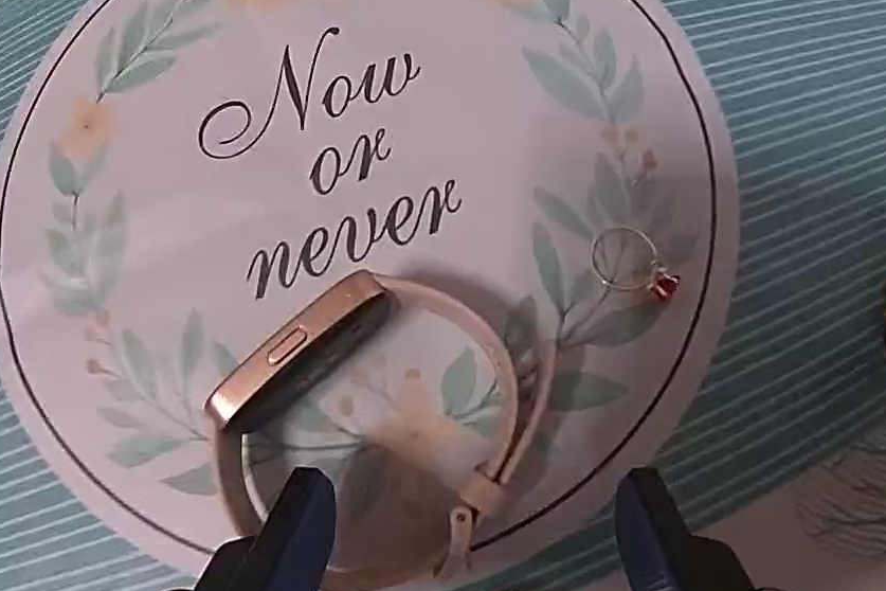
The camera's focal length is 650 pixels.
The location of the pink smartwatch at <368, 443>: how do I move the red stone at <633, 262> there, using the camera's left/right, up/down and forward/back? -> 0.060 m to the left, 0.040 m down, 0.012 m back.
Would the gripper, opening to 0.01 m, be too small for the red stone? Write 1 for yes and 0 for no. -> 1
